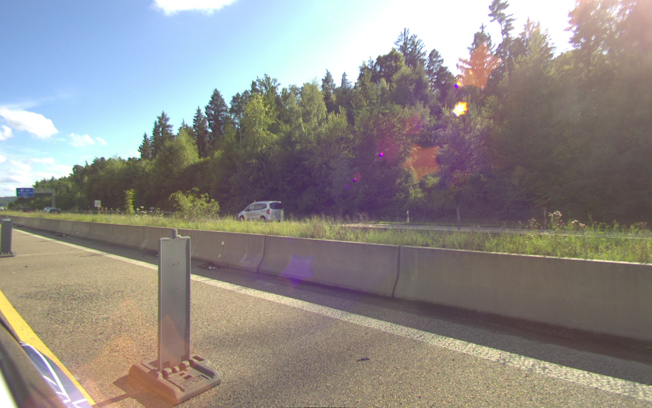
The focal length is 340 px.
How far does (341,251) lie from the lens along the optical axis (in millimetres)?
6333

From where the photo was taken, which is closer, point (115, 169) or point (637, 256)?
point (637, 256)

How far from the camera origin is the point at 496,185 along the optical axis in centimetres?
2411

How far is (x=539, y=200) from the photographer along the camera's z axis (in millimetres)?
22799

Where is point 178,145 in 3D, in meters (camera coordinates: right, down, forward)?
(-24.54, -9.62, 58.42)

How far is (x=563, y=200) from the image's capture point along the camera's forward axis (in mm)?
22095

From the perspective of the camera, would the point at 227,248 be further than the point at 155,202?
No

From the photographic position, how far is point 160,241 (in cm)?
1143

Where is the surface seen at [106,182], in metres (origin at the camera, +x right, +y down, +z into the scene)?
(-50.49, -4.69, 79.65)

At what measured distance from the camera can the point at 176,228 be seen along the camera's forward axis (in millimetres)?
11491

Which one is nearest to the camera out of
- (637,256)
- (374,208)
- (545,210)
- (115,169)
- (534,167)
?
(637,256)

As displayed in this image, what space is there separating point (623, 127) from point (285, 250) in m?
24.9

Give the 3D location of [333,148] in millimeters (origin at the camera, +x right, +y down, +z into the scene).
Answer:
(1227, -5307, 33826)

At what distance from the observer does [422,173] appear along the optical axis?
3680cm

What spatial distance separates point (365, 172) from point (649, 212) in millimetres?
19464

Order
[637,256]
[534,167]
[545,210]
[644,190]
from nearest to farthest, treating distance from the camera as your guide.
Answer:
[637,256] → [644,190] → [545,210] → [534,167]

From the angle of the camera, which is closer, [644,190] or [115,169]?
[644,190]

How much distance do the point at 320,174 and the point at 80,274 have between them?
31.9 metres

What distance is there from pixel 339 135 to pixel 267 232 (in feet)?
84.2

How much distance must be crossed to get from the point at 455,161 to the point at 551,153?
648 cm

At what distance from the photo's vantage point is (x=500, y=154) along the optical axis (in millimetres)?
24563

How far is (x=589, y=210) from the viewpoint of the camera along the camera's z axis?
21.2 metres

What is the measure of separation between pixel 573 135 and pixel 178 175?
54533mm
